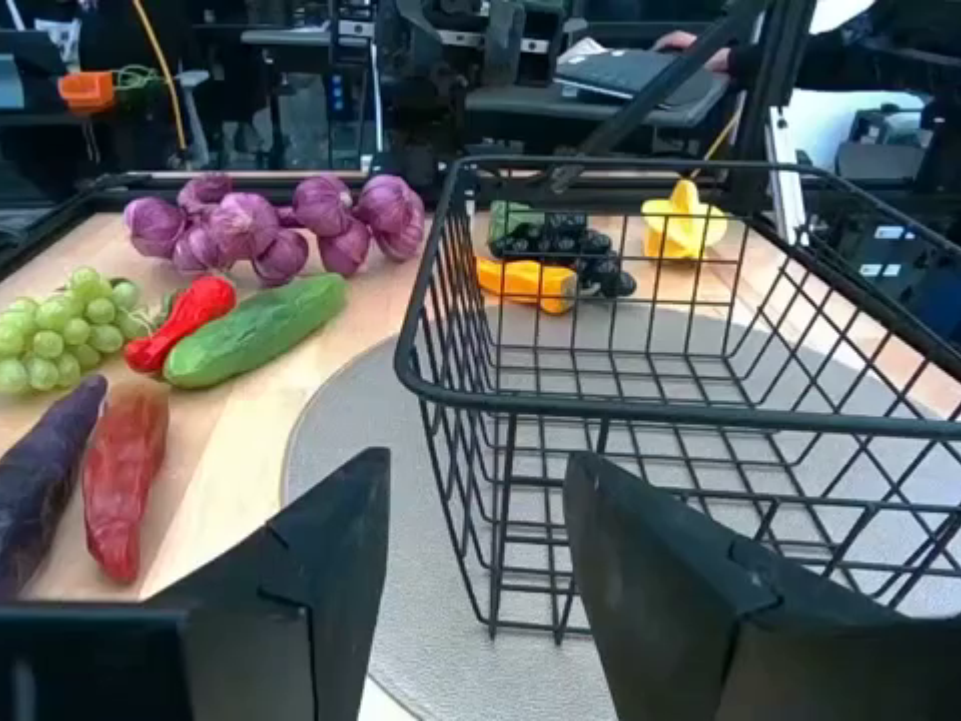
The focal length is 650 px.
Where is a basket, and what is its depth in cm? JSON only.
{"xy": [761, 381], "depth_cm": 43.5}
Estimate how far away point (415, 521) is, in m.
0.323
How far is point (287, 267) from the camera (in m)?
0.533
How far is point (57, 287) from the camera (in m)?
0.567
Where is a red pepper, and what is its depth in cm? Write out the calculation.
Location: (205, 301)
Opposite edges: (131, 365), (227, 283)
Size in pixels = √((227 - 131)² + (365 - 283)²) = 126 px
Physical size ≈ 9.0 cm
Depth = focal length × physical size / size in pixels = 650 × 9.0 / 126 = 46.4 cm
